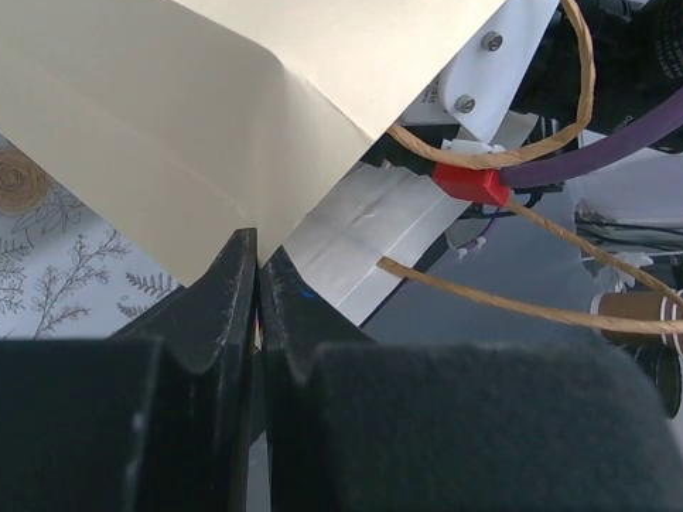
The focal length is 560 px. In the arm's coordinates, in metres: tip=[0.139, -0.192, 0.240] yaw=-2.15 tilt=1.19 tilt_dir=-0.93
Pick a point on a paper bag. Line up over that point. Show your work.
Paper bag: pixel (193, 17)
Spot straight below the gripper: (11, 262)
Gap right in the image ≈ -0.038 m (as if seen from straight overhead; perspective puts the point's pixel right of the landing spot)
Gap up in the image ≈ 0.043 m
Image right, in the arm's axes = (cos(yaw), sin(yaw)) = (cos(-2.15), sin(-2.15)) = (-0.547, -0.837)
Image up, in the arm's axes = (-sin(yaw), cos(yaw)) = (0.837, -0.547)
Move = gap right × image right + gap up × image up = -0.038 × (-0.547, -0.837) + 0.043 × (0.837, -0.547) = (0.057, 0.008) m
New position = tip + move = (0.139, -0.192) + (0.057, 0.008) = (0.196, -0.184) m
Length of the move = √(0.057² + 0.008²) = 0.058 m
Lined up before the move (within 0.02 m)? 0.058 ≥ 0.02, so no
